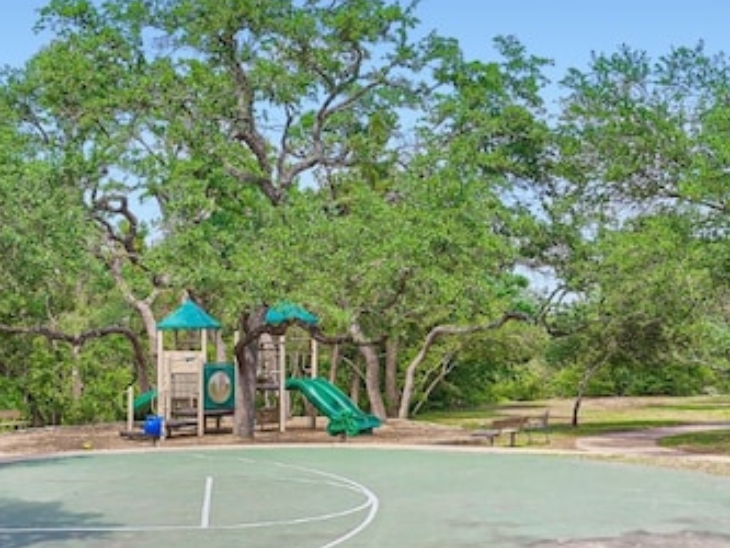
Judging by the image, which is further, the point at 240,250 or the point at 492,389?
the point at 492,389

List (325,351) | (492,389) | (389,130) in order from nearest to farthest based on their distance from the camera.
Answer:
(389,130)
(325,351)
(492,389)

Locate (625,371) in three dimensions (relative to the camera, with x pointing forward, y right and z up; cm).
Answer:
(4844, 1277, -481)

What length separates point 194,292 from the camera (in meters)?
27.0

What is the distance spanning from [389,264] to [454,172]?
3.56 metres

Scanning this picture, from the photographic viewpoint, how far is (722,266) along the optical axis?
81.6ft

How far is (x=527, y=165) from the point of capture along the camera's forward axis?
31241 mm

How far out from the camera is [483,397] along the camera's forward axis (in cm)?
4702

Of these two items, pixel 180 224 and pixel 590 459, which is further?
pixel 180 224

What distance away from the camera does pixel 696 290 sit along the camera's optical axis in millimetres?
27580

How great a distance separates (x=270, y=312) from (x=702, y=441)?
11.5 m

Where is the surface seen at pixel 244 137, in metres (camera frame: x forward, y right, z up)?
(26.79, -3.25, 3.66)

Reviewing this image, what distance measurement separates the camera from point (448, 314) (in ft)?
83.7

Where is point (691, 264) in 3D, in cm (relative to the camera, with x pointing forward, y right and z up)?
(2551, 834, 23)

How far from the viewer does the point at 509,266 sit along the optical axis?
2837 centimetres

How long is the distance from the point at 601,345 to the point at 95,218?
1606 cm

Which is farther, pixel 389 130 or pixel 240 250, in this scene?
pixel 389 130

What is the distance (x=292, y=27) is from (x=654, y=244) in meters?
11.0

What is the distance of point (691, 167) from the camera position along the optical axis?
88.7 feet

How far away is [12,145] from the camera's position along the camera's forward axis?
22830 mm

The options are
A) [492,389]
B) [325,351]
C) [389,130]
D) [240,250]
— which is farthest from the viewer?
[492,389]

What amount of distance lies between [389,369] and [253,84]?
14331 mm

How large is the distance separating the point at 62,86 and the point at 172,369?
790cm
